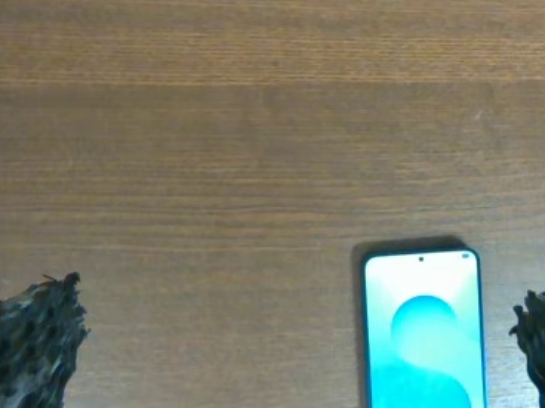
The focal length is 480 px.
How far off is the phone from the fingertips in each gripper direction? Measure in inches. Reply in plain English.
2.8 inches right, 6.4 inches down and 5.9 inches forward in the gripper frame.
